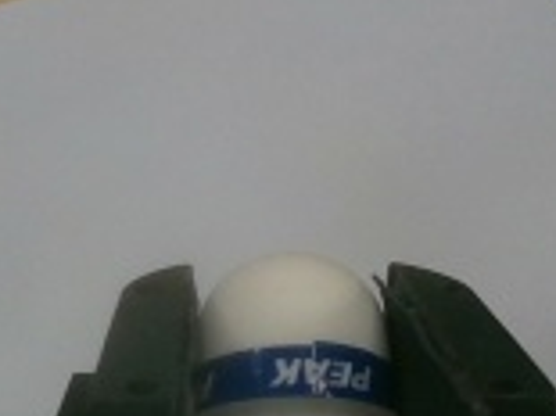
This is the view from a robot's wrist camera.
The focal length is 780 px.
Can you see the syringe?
No.
What's the distance from my viewpoint to the white plastic shuttlecock at pixel (288, 324)?
Somewhere near 9.4 cm.
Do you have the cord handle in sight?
No.
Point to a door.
I can't tell, because I don't see any door.
How much distance separates the camera from the spot at (306, 138)?
I'd estimate 40.2 cm.
